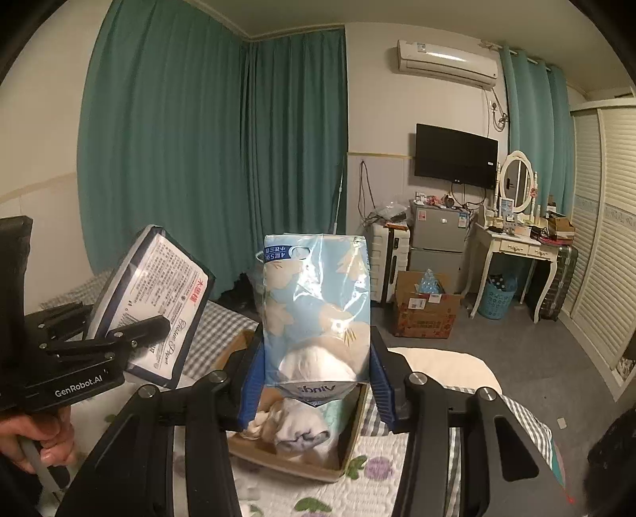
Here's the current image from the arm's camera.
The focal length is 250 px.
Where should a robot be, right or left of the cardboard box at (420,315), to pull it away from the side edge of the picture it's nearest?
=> left
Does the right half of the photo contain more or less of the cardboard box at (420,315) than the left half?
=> more
